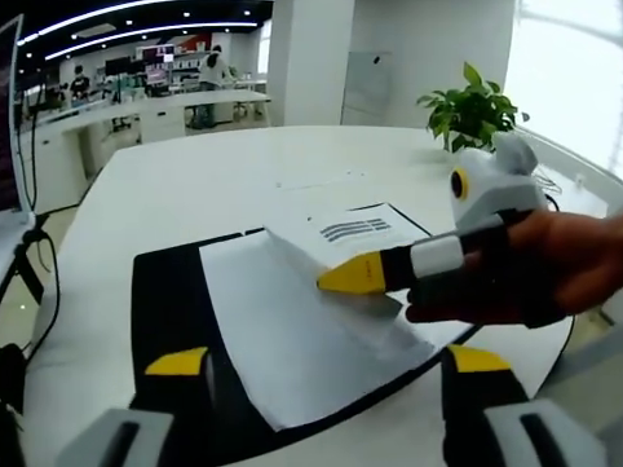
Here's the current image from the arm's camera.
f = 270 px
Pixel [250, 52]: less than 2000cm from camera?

yep

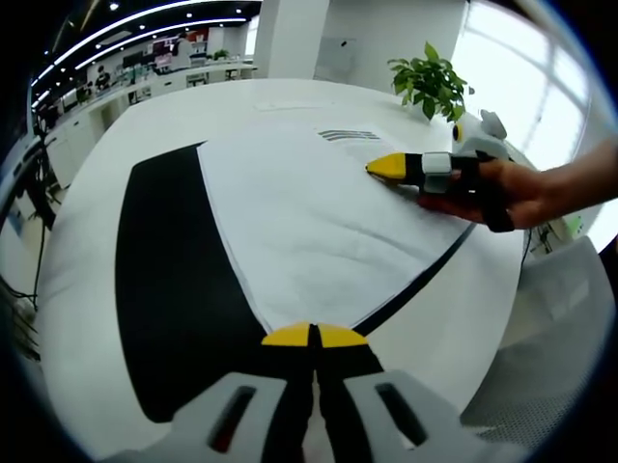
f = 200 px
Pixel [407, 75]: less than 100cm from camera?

yep

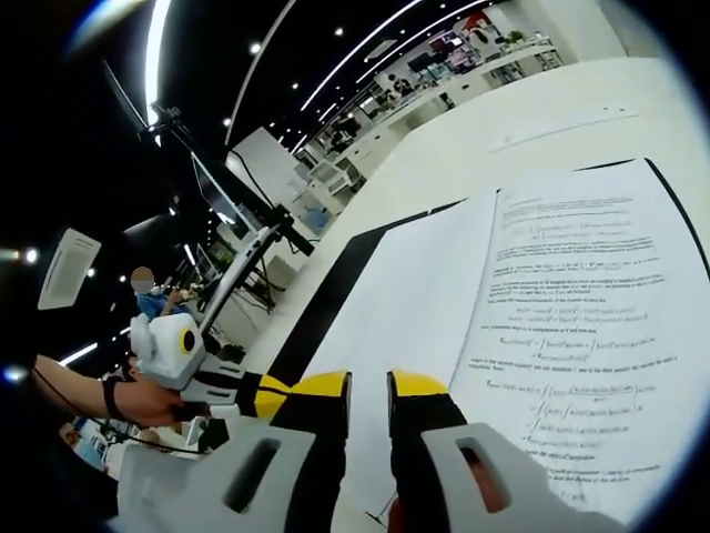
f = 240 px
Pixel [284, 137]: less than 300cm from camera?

nope

